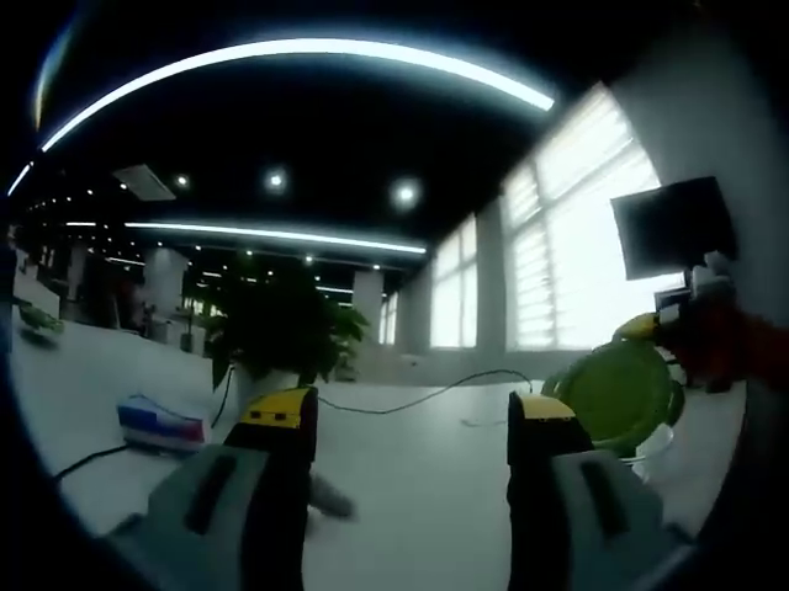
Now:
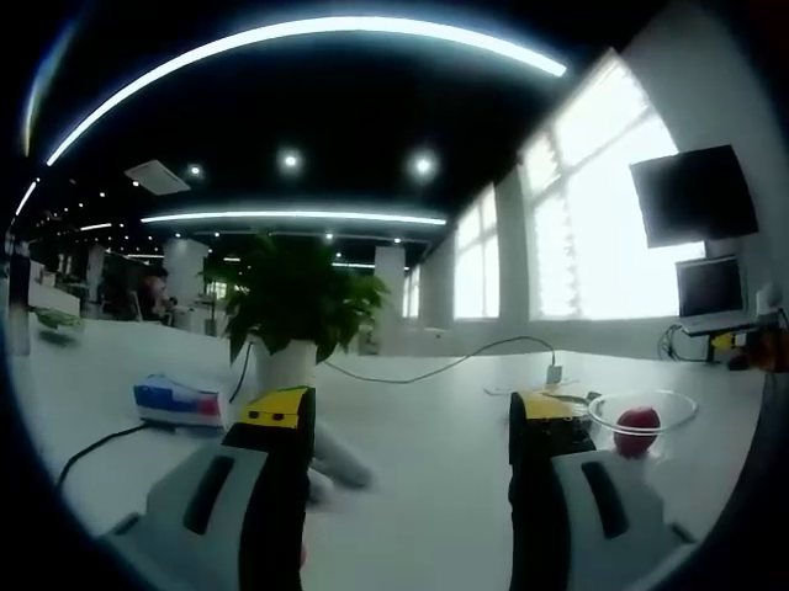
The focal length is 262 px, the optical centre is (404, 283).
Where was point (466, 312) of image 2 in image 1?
[443, 340]
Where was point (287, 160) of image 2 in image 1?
[273, 179]
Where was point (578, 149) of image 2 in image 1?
[560, 182]
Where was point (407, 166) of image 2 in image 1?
[390, 194]
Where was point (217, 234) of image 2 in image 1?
[198, 247]
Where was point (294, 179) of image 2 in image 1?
[278, 198]
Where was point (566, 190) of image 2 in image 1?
[546, 222]
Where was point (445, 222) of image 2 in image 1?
[425, 250]
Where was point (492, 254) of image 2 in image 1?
[470, 283]
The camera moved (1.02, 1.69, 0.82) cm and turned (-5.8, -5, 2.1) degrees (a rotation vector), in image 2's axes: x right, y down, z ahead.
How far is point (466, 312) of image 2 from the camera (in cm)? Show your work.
Same point in image 1: (443, 340)
Lens distortion: small
Corrected for the turn = (443, 340) rotated by (5.8, 5, -2.1) degrees = (467, 312)
Shift in x = 467 − 466 = 1 px, too small to triangulate
Depth ≈ 376.0 cm
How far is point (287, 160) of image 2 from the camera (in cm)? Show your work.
Same point in image 1: (273, 179)
Lens distortion: too large to triangulate
Depth ≈ 293.6 cm
